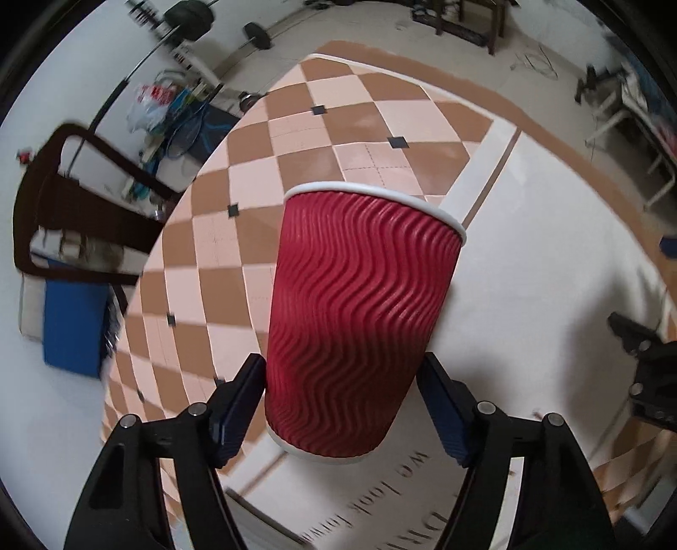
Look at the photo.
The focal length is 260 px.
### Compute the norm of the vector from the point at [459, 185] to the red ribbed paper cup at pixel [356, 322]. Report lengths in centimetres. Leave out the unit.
13.4

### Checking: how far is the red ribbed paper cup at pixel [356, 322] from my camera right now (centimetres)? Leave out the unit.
8.5

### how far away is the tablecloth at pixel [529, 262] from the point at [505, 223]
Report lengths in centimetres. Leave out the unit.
3.1

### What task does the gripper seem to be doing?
Picking up or placing a cup

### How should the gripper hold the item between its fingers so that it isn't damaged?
Squeeze it gently from both sides and keep it steady, since a paper cup can crumple under too much force.

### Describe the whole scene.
A gripper with black fingers holds a red, wavy-ribbed cup with a white rim over a table. The table has a brown and pink checked pattern and a white area with printed words. Behind it are a dark wooden chair, a barbell and some clutter on the floor.

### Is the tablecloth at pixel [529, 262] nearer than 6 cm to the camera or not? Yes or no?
no

